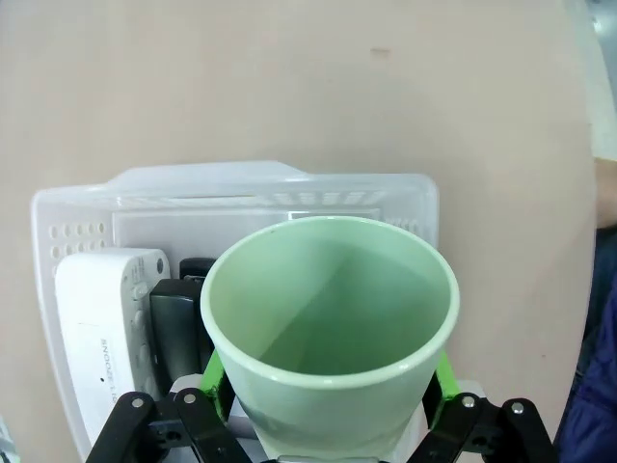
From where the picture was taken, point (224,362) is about 88 mm away.
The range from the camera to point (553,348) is 228 mm.
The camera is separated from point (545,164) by 219 mm.
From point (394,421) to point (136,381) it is 144 mm.
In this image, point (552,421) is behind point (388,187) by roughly 82 mm.
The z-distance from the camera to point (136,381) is 165 mm.
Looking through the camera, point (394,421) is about 91 mm away.
